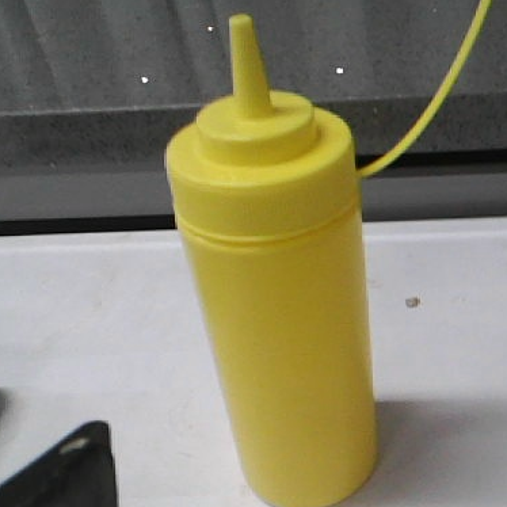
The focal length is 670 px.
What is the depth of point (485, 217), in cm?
47.5
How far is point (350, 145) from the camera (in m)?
0.208
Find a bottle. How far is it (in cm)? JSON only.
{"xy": [263, 179], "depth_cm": 19.2}
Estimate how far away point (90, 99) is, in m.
0.443
